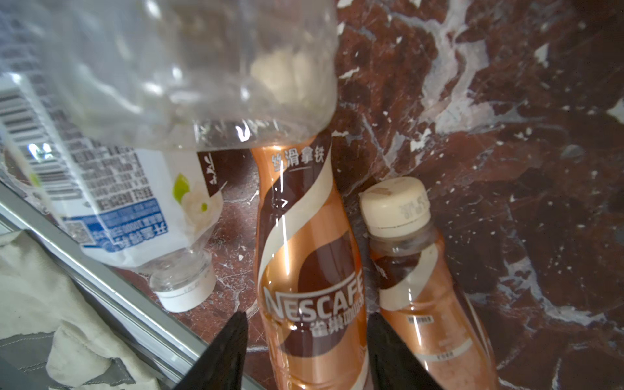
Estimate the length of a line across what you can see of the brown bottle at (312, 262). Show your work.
Real span ≈ 4.9 cm
Edge pixels: (255, 267), (360, 259)
Apparent span = √((360 − 255)² + (267 − 259)²) = 105 px
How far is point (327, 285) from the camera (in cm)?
9.4
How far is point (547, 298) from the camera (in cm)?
15.1
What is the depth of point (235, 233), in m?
0.15
